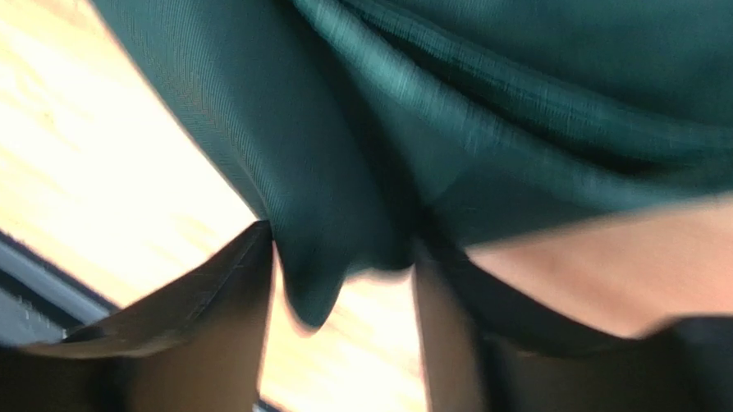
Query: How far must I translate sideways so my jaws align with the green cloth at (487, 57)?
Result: Right 1.3 in
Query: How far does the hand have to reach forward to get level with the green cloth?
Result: Around 0.6 in
